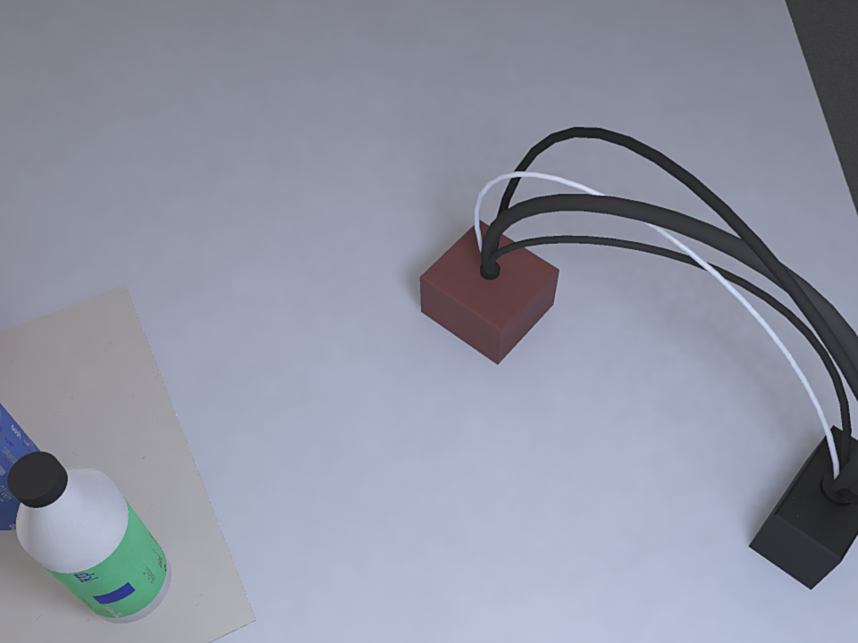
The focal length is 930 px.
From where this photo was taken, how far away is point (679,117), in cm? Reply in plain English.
95.8 centimeters or so.
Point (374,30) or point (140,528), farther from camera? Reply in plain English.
Point (374,30), by depth.
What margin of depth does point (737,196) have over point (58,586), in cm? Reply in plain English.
Depth difference is 20.4 centimeters.
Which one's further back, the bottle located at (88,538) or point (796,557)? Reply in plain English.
The more distant is point (796,557).
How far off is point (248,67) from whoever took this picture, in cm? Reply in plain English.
Point (248,67) sits about 100.8 centimeters away.
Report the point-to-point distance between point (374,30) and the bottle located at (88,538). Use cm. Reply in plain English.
67.5 centimeters or so.
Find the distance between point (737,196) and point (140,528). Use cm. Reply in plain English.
~62.1 centimeters
